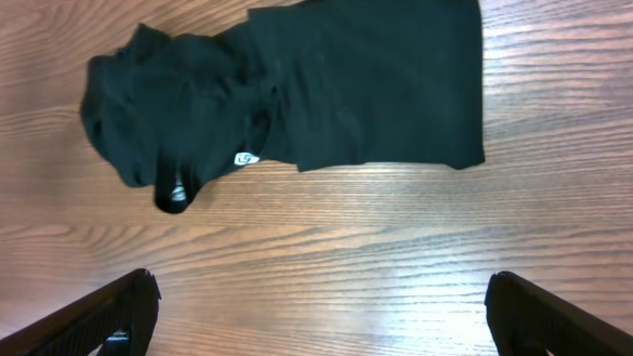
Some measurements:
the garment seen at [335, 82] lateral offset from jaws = 1.1 cm right
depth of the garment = 29.5 cm
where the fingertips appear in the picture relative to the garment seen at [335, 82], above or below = below
